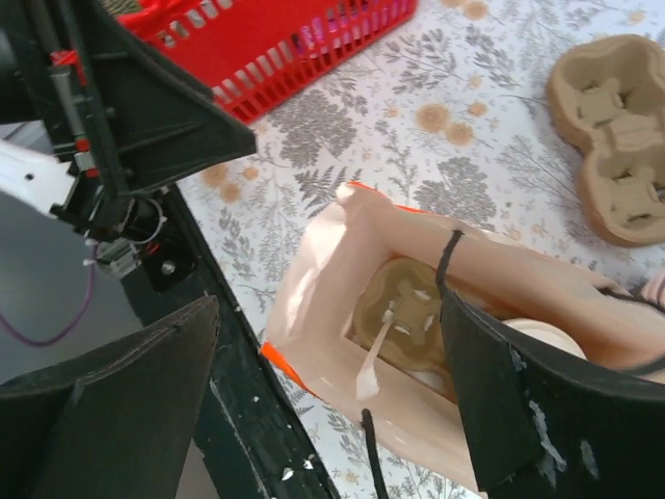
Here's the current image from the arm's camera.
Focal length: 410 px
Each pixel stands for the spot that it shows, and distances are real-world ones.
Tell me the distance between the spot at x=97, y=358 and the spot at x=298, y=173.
~18.6 inches
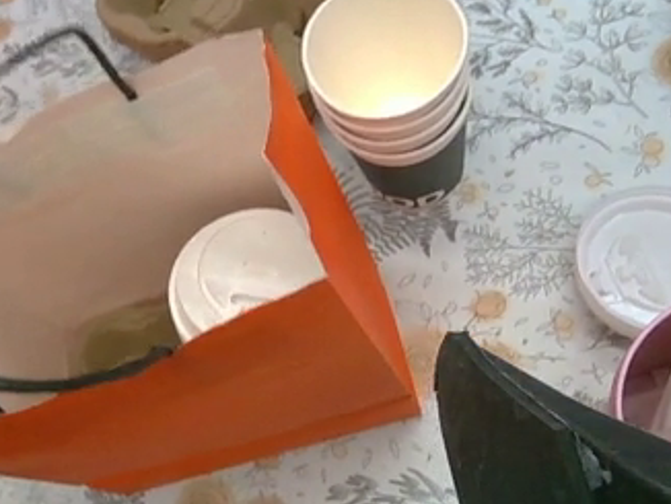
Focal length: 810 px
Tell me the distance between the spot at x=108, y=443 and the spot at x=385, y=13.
~10.5 inches
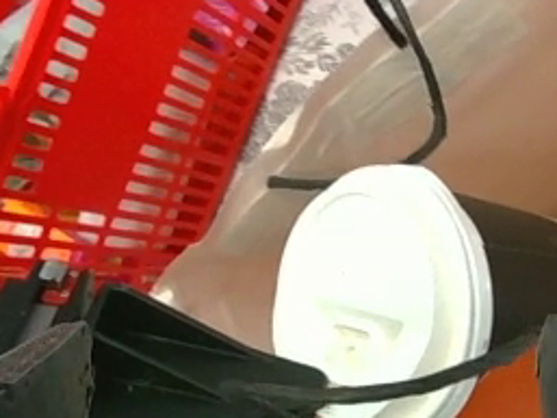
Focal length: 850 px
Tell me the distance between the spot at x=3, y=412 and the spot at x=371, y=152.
~10.8 inches
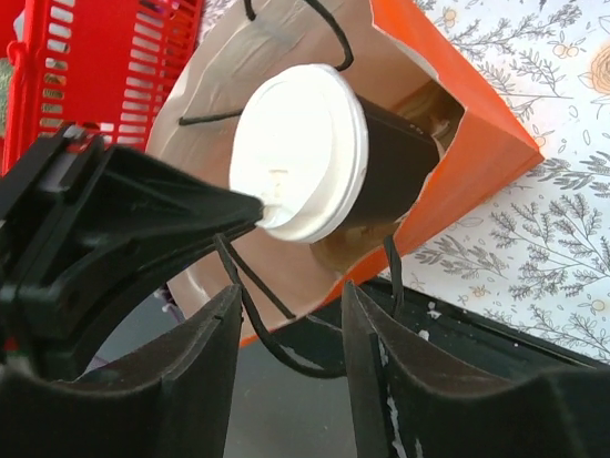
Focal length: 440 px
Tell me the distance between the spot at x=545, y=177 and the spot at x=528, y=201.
~0.9 inches
